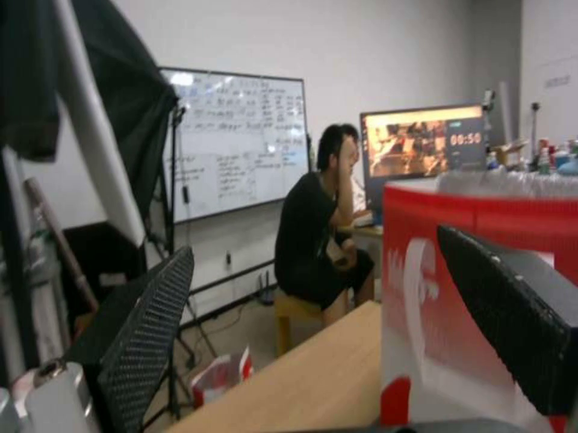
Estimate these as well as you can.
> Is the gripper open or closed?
The gripper is open, with its two black fingers spread wide apart.
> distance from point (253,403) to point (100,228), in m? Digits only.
2.10
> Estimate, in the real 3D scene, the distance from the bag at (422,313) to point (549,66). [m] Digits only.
6.06
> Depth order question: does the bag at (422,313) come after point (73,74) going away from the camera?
no
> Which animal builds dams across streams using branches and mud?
A beaver.
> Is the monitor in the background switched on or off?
The monitor is switched on and showing a picture.
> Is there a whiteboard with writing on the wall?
Yes, there is.
